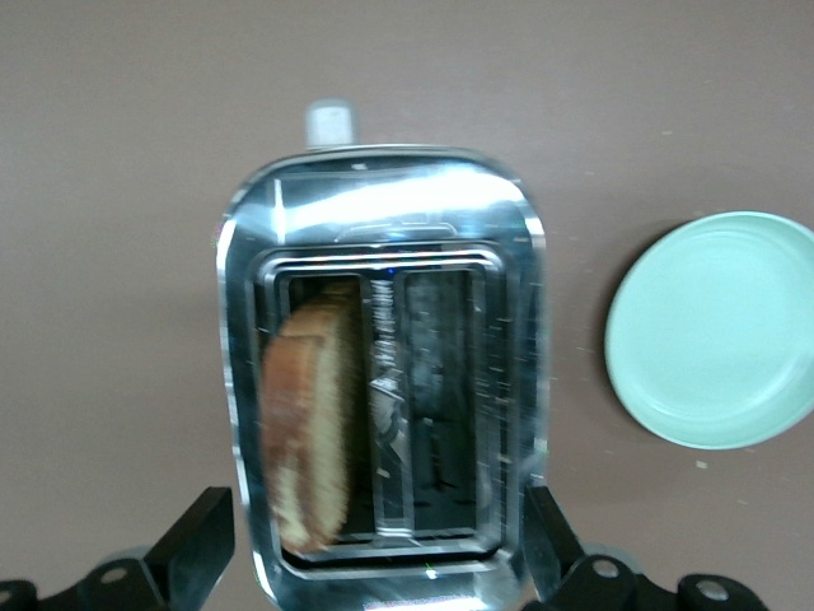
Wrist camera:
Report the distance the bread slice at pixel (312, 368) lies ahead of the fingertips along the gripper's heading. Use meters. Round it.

0.03 meters or so.

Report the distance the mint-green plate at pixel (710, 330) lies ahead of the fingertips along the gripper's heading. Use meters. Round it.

0.25 meters or so.

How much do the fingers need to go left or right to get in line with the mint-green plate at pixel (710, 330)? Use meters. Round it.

For the mint-green plate at pixel (710, 330): 0.26 meters to the right.

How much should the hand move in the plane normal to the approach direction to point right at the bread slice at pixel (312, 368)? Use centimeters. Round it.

The alignment correction needed for the bread slice at pixel (312, 368) in the tool frame is 3 centimeters to the left and 4 centimeters up.

